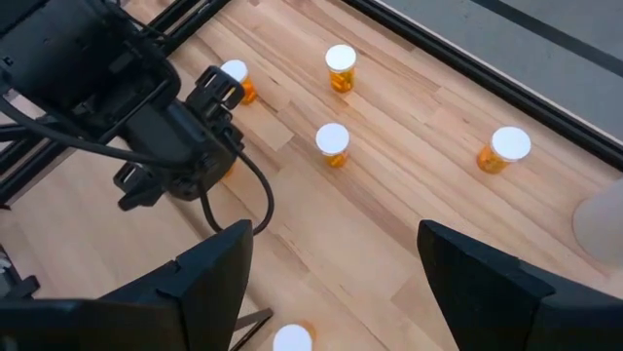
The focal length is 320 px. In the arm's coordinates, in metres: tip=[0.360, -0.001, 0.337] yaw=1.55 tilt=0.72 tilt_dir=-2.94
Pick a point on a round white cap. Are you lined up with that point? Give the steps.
Round white cap: at (511, 144)
Where the gripper would land if lowered vertically: (364, 273)
Error right in the picture: about 0.191 m
Error up in the picture: about 0.151 m
Picture right, in the arm's axes = (cos(yaw), sin(yaw)) = (cos(1.55), sin(1.55)) = (0.021, 1.000)
Picture up, in the arm's axes = (-sin(yaw), cos(yaw)) = (-1.000, 0.021)
Move = error right * picture right + error up * picture up = 0.191 * (0.021, 1.000) + 0.151 * (-1.000, 0.021) = (-0.147, 0.194) m
Goal = tip + move = (0.360, -0.001) + (-0.147, 0.194) = (0.213, 0.193) m
Distance to move = sqrt((-0.147)^2 + 0.194^2) = 0.243 m
Lined up (within 0.02 m)? 0.243 >= 0.02, so no
